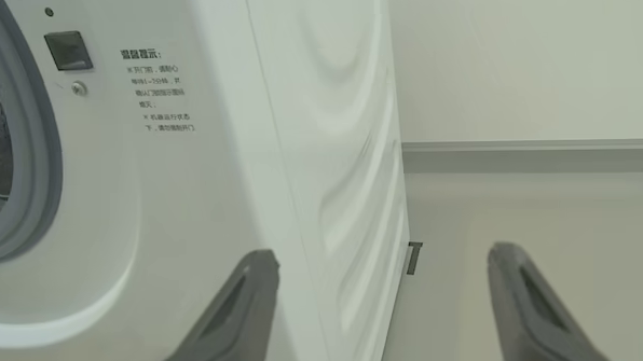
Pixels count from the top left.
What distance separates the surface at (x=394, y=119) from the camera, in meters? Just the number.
0.698
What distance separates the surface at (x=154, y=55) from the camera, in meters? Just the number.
0.281
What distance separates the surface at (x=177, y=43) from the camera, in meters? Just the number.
0.273
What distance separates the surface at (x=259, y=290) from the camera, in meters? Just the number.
0.093
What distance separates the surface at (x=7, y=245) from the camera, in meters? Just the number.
0.431
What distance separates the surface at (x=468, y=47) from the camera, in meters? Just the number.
0.816
